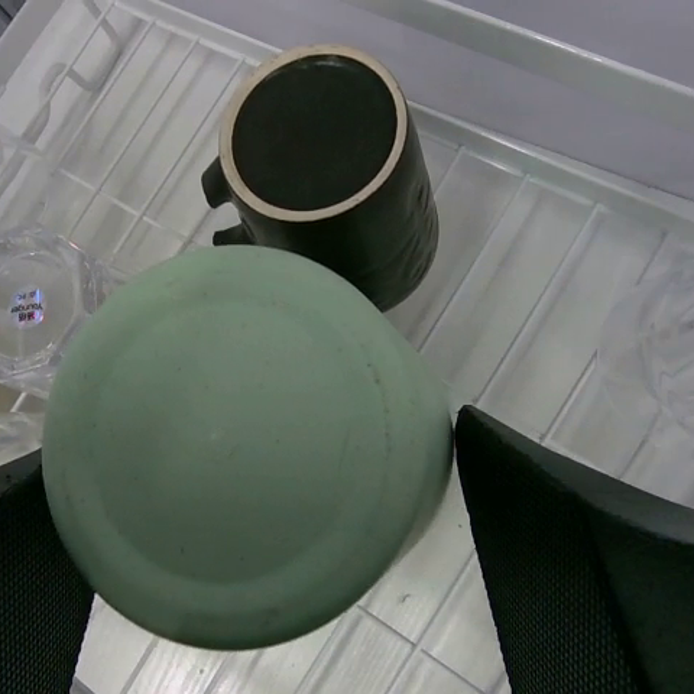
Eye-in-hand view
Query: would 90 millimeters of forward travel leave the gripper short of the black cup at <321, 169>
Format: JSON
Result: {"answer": false}
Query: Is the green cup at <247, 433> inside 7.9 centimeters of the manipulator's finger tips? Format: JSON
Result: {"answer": true}
